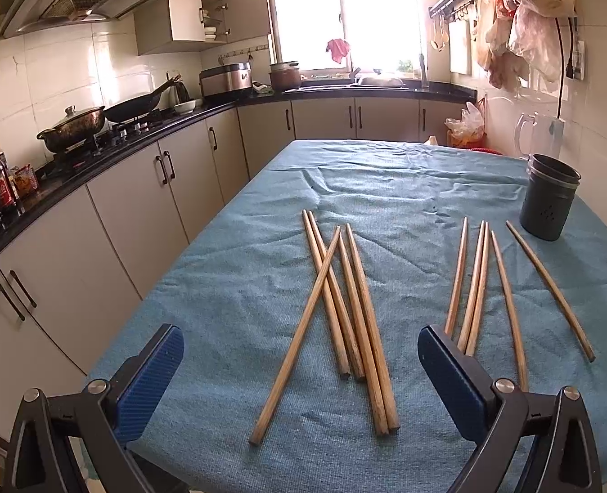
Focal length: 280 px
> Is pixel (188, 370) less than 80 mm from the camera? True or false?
false
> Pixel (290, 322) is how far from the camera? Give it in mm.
Roughly 220 mm.
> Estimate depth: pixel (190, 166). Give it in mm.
The depth is 1194 mm.
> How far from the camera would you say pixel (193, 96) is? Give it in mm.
Looks like 1700 mm.
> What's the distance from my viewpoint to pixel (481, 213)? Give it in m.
0.339 m or so.
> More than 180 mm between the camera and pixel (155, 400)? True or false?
false
